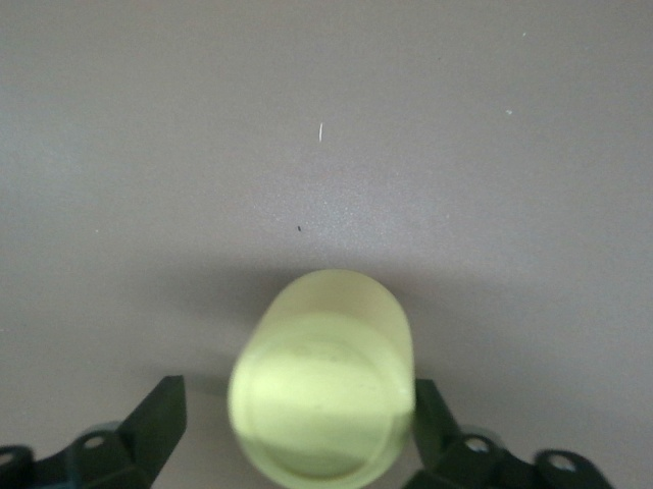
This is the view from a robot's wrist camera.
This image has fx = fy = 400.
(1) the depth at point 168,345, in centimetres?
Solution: Depth: 20.4 cm.
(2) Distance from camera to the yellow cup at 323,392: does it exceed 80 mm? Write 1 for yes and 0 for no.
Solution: 1
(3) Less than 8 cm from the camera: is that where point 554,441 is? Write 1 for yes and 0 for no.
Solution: 0
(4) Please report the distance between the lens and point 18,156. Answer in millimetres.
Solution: Somewhere near 212 mm.
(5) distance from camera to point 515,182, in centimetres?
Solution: I'd estimate 19.4 cm.
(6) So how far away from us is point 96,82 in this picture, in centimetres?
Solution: The depth is 21.0 cm.
